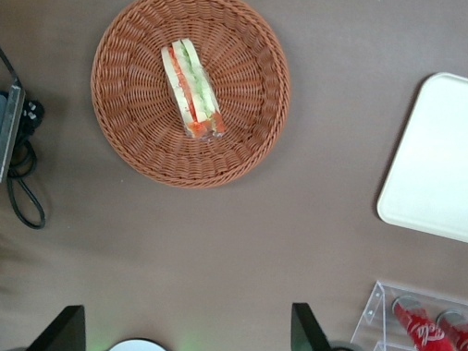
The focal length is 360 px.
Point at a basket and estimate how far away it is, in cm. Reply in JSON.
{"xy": [250, 79], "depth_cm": 56.1}
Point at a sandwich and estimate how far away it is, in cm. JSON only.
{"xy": [191, 89], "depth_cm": 48.5}
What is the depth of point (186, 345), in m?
0.72
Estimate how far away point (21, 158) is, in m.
0.61
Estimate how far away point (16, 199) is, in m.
0.64
